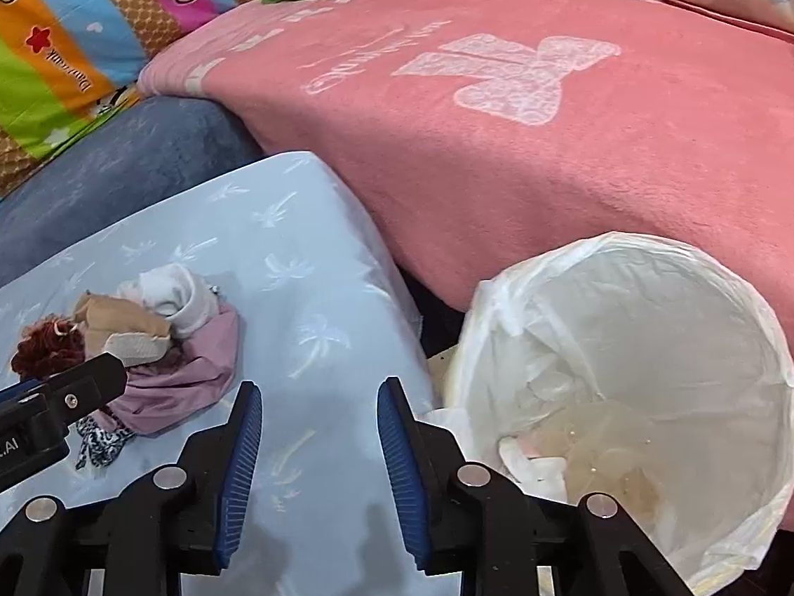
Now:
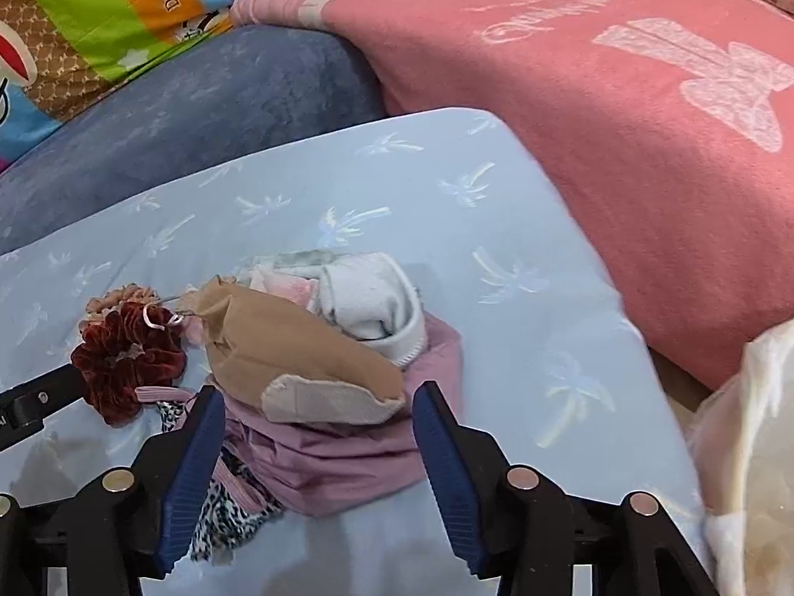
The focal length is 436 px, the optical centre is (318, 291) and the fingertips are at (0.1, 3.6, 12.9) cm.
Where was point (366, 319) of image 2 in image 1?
[163, 302]
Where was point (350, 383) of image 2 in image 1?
[140, 332]
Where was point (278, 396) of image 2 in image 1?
[110, 347]
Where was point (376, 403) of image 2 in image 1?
[154, 342]
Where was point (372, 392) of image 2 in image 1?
[150, 335]
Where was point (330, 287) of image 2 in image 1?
[141, 285]
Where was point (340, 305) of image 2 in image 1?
[147, 295]
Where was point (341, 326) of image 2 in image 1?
[152, 309]
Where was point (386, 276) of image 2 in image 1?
[175, 275]
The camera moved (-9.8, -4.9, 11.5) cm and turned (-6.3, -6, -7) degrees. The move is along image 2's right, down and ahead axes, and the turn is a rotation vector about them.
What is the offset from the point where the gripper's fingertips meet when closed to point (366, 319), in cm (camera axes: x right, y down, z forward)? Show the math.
Match in image 1: (163, 302)
Lens distortion: too large to triangulate
Depth by eye ≈ 18.7 cm
Right of the camera = (x - centre x) * depth / focal length = (366 - 318) * 18.7 / 436 = 2.1 cm
Down from the camera = (y - centre y) * depth / focal length = (319 - 291) * 18.7 / 436 = 1.2 cm
Offset = (right, down, depth) - fingertips = (2.1, 1.2, 18.7) - (0.1, 3.6, 12.9) = (2.0, -2.4, 5.8) cm
Would the fingertips close on that exact spot? no
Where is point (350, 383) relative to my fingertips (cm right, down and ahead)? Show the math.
Match in image 1: (140, 332)
Lens distortion: too large to triangulate
Depth by eye ≈ 15.5 cm
Right of the camera = (x - centre x) * depth / focal length = (350 - 318) * 15.5 / 436 = 1.1 cm
Down from the camera = (y - centre y) * depth / focal length = (383 - 291) * 15.5 / 436 = 3.3 cm
Offset = (right, down, depth) - fingertips = (1.1, 3.3, 15.5) - (0.1, 3.6, 12.9) = (1.0, -0.3, 2.6) cm
Would the fingertips close on that exact spot? no
